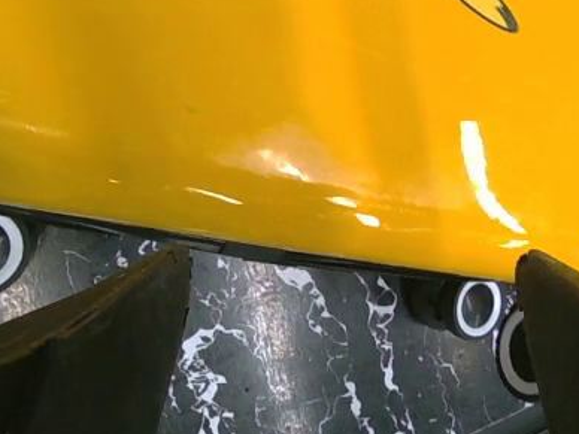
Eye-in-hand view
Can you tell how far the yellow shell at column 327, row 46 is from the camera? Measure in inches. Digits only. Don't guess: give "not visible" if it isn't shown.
7.3
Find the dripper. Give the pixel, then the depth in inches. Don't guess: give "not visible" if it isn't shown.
not visible
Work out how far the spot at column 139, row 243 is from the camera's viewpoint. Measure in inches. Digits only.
15.5
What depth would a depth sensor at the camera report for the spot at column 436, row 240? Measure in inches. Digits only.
8.2
